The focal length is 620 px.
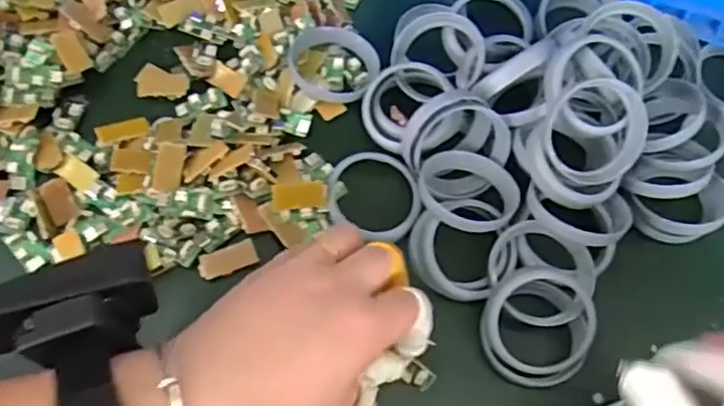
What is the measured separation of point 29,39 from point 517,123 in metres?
0.328

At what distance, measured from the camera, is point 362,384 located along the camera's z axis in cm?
29.2

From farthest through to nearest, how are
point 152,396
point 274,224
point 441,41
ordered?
point 441,41, point 274,224, point 152,396

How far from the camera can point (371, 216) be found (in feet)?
1.247

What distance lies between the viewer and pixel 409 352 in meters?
0.322

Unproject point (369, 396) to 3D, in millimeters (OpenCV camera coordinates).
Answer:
(4, 92, 294)

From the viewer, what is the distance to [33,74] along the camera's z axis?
0.404 m

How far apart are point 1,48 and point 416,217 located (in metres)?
0.296

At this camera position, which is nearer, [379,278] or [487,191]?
[379,278]

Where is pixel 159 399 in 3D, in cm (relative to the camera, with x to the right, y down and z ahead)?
(-7.8, 7.6, 24.0)

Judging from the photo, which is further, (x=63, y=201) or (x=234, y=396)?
(x=63, y=201)

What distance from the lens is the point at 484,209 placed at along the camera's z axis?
363 millimetres

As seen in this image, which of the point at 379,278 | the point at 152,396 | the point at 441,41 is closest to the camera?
the point at 152,396

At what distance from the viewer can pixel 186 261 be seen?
35.4 centimetres

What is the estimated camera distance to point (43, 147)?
392mm

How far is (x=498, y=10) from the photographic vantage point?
0.434 meters

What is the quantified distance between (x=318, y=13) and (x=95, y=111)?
0.166 metres

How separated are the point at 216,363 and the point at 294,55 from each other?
0.227 m

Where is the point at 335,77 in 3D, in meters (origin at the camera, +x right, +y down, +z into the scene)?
(-0.018, -0.084, 0.418)

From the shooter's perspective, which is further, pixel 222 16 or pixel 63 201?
pixel 222 16

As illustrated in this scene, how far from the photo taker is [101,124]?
405 mm

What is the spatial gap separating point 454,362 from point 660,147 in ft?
0.604
